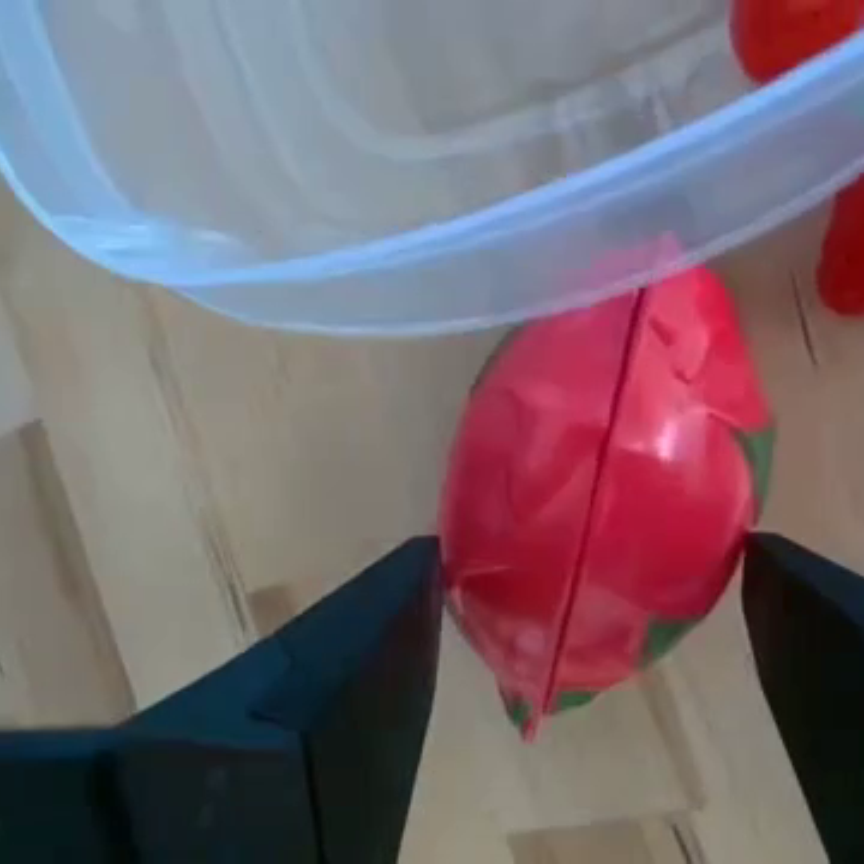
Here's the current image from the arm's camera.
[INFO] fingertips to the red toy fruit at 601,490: 20 mm
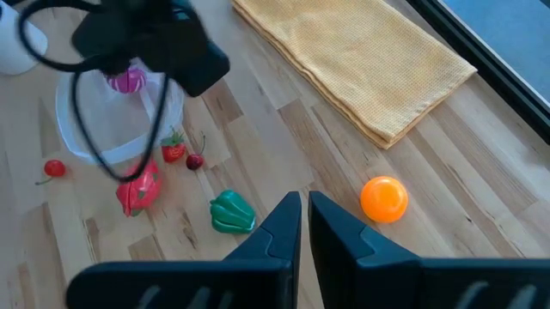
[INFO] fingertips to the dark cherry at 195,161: 309 mm
